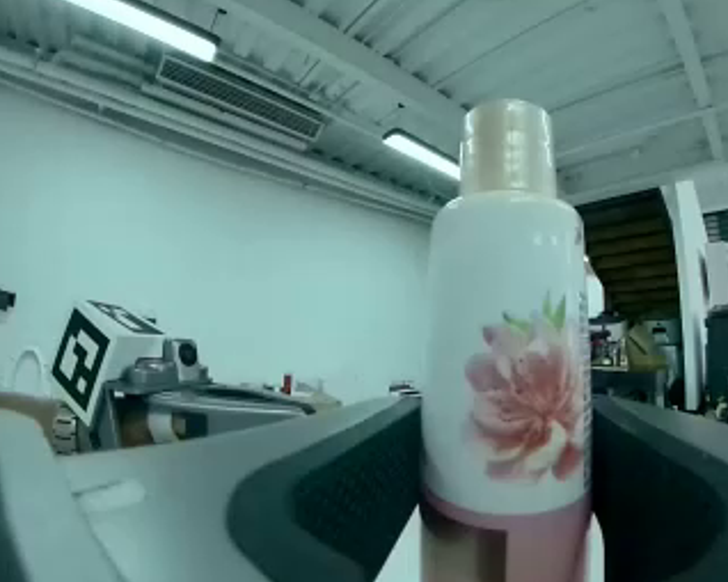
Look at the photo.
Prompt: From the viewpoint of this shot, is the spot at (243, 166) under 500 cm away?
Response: yes

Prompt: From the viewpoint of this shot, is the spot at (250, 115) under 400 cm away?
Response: yes

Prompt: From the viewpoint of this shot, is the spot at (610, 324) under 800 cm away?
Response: yes

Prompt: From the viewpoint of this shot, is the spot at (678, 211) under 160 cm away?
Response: no

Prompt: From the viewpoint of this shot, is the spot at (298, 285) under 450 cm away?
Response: yes

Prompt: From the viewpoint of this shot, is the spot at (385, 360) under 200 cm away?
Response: no

